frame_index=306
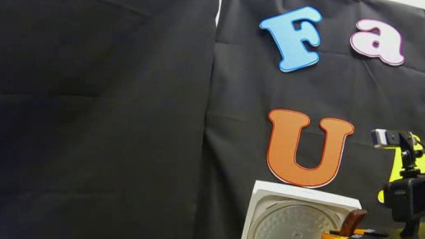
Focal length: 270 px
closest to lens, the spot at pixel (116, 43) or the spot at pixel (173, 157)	The spot at pixel (116, 43).
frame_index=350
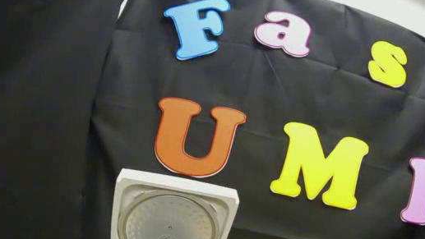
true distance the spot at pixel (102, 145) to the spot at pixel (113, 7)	636 mm.
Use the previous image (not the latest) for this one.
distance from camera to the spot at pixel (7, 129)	462 mm.
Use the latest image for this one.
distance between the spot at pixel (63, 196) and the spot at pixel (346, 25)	1289 mm.
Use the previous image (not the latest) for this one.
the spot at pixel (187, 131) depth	933 mm.
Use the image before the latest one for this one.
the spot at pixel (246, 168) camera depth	928 mm.
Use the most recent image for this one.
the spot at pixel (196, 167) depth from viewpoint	871 mm.
